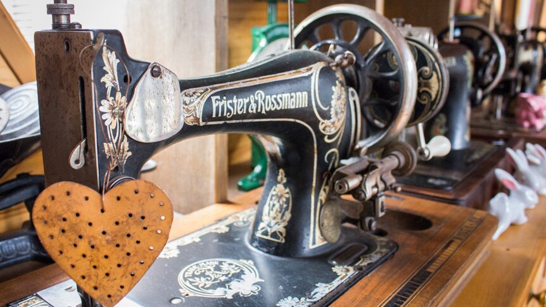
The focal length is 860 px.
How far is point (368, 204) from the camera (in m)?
0.84
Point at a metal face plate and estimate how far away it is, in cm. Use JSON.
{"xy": [154, 107], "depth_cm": 67.0}
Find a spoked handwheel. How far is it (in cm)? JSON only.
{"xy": [367, 65], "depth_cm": 86.2}
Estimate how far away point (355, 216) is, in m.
0.85
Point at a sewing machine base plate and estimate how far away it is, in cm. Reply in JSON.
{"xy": [449, 167], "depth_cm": 115.9}
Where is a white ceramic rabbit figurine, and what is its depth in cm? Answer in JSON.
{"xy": [511, 202], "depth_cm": 104.0}
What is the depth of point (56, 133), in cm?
64.2
